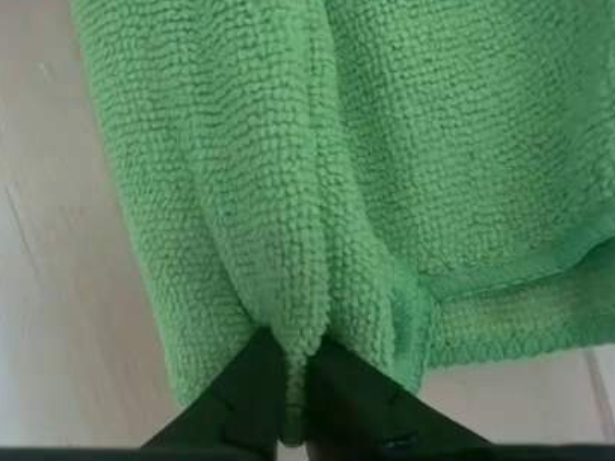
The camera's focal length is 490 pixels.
### How much approach distance remains between the fingertips and the green towel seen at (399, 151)?
0.8 cm

### From the jaws, how far left or right is the green towel?
[1] right 2.3 cm [2] left 2.3 cm
[1]

### Where is the green towel vertically relative to where my hand is pointing, in the wrist camera image?
[1] down 4.1 cm [2] up 4.1 cm
[2]

